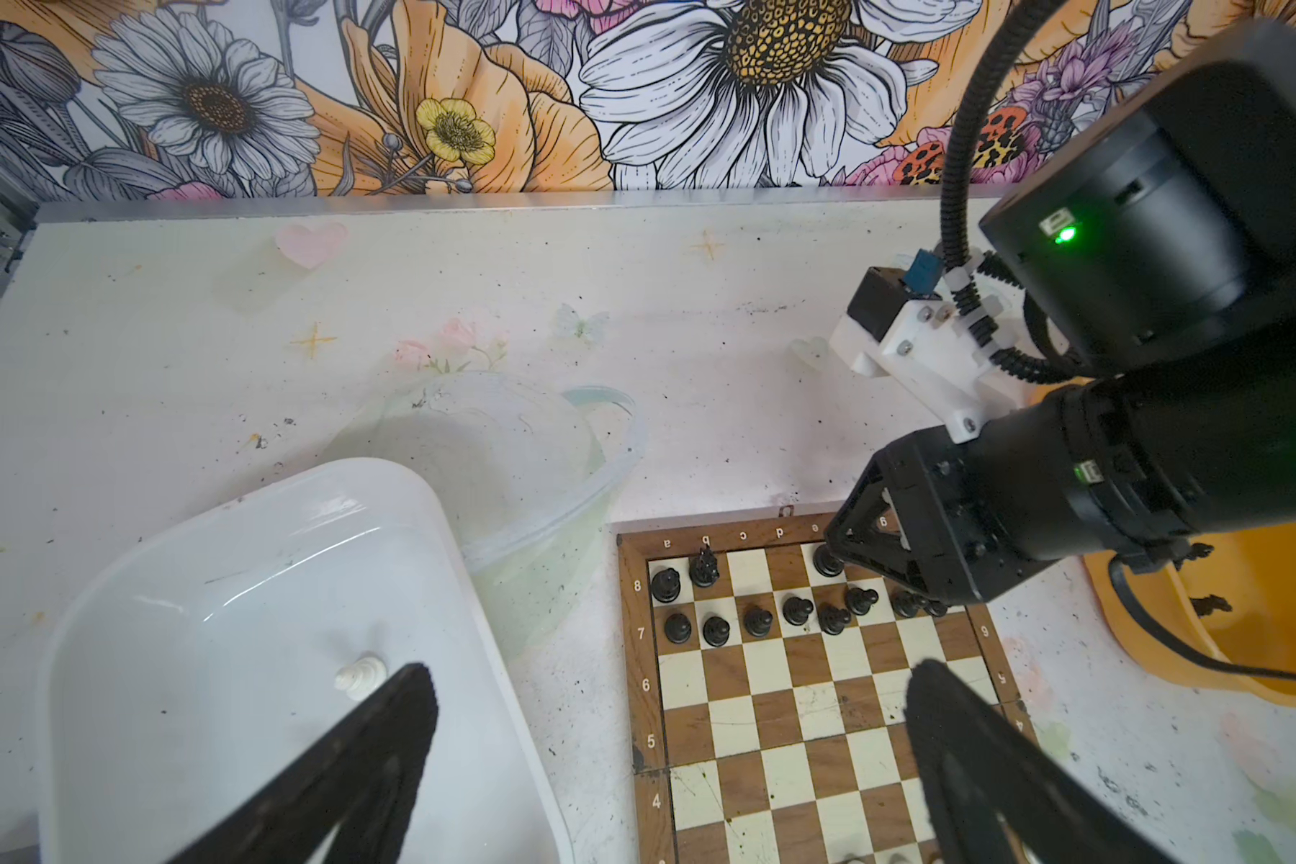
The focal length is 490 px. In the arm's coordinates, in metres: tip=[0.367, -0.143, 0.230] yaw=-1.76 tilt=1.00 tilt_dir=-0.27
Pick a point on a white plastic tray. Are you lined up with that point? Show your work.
White plastic tray: pixel (188, 584)
Where the gripper would land if lowered straight down: (622, 712)
Offset right in the picture ~ -0.231 m
Offset up in the picture ~ 0.054 m
Picture right, in the arm's axes = (cos(yaw), sin(yaw)) = (cos(-1.76), sin(-1.76)) = (-0.188, -0.982)
Picture up, in the arm's axes = (-sin(yaw), cos(yaw)) = (0.982, -0.188)
Move = offset right * picture right + offset up * picture up = -0.231 * (-0.188, -0.982) + 0.054 * (0.982, -0.188) = (0.096, 0.217) m
Target = tip + move = (0.367, -0.143) + (0.096, 0.217) = (0.463, 0.074) m
Distance to move = sqrt(0.096**2 + 0.217**2) = 0.237 m
Lined up (within 0.02 m)? 0.237 >= 0.02, so no
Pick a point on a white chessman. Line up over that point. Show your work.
White chessman: pixel (361, 674)
Where the gripper would land if lowered straight down: (622, 712)
Offset right in the picture ~ -0.140 m
Offset up in the picture ~ 0.017 m
Picture right, in the arm's axes = (cos(yaw), sin(yaw)) = (cos(-1.76), sin(-1.76)) = (-0.188, -0.982)
Picture up, in the arm's axes = (-sin(yaw), cos(yaw)) = (0.982, -0.188)
Move = offset right * picture right + offset up * picture up = -0.140 * (-0.188, -0.982) + 0.017 * (0.982, -0.188) = (0.043, 0.134) m
Target = tip + move = (0.367, -0.143) + (0.043, 0.134) = (0.410, -0.009) m
Distance to move = sqrt(0.043**2 + 0.134**2) = 0.141 m
Lined up before moving (within 0.02 m)? 0.141 >= 0.02, so no
